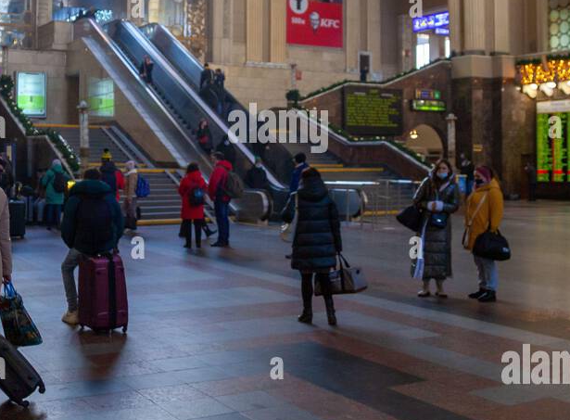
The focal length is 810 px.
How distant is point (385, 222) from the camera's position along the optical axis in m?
18.1

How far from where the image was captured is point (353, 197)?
18052mm

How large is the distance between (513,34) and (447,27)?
2.87 meters

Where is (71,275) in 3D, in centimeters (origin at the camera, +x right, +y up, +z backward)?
(-189, -58, -719)

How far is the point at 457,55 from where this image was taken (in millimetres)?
27967

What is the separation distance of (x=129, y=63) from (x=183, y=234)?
1226cm

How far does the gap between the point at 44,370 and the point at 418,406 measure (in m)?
2.56

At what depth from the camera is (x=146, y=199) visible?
1756 cm

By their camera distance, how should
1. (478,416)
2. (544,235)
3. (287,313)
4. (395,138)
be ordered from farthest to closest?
(395,138) > (544,235) > (287,313) > (478,416)

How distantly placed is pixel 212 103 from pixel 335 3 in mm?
13685

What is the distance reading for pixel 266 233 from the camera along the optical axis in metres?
15.4

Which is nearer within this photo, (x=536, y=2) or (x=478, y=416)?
(x=478, y=416)

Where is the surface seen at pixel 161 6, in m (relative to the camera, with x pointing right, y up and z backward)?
(-4.81, 7.96, -31.21)

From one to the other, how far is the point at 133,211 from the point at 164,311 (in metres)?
6.99

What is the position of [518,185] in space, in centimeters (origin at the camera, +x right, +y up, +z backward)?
(794, 83, -2759)

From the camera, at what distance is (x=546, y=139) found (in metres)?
27.3

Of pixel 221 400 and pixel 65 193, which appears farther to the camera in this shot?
pixel 65 193

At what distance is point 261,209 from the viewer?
17.6 m

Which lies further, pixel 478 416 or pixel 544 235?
pixel 544 235

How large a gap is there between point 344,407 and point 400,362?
113cm

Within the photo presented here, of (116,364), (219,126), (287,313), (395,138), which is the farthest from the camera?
(395,138)

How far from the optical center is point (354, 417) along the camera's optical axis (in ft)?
14.8

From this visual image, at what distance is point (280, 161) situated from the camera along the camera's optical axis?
19201 millimetres
